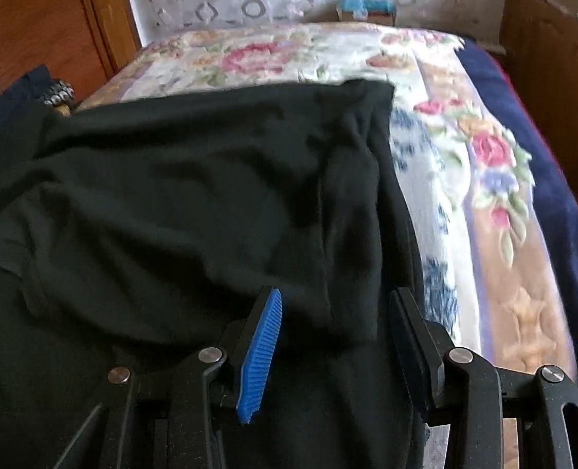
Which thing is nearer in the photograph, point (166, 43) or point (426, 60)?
point (426, 60)

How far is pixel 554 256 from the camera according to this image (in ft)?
1.381

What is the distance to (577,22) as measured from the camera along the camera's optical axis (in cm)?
64.9

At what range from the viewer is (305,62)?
2.995ft

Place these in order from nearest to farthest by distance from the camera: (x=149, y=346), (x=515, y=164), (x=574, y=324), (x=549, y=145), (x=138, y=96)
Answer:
(x=149, y=346)
(x=574, y=324)
(x=515, y=164)
(x=138, y=96)
(x=549, y=145)

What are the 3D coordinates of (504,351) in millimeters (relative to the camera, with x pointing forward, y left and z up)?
(357, -300, -176)

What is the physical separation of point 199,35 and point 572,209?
148.6 cm

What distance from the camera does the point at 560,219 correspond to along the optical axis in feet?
1.486

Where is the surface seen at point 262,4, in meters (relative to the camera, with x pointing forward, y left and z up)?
(1.555, 0.214, 1.371)

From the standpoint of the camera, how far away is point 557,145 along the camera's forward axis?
99.0 centimetres

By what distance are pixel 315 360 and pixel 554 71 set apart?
1.592m

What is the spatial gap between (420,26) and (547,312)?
5.860 ft

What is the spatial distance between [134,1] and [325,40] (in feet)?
5.241

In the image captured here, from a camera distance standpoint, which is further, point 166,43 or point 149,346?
point 166,43

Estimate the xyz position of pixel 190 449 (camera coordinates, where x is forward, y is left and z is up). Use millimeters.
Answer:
(50, 21, -42)

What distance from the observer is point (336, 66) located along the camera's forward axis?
0.875m

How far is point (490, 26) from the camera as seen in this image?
4.355 ft

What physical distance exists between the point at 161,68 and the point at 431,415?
4.213ft

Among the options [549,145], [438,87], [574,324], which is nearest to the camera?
[574,324]

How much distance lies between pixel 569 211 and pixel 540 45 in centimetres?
117.9

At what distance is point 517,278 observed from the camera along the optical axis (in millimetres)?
417

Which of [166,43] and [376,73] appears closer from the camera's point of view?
[376,73]

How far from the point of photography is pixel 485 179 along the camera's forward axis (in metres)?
0.537
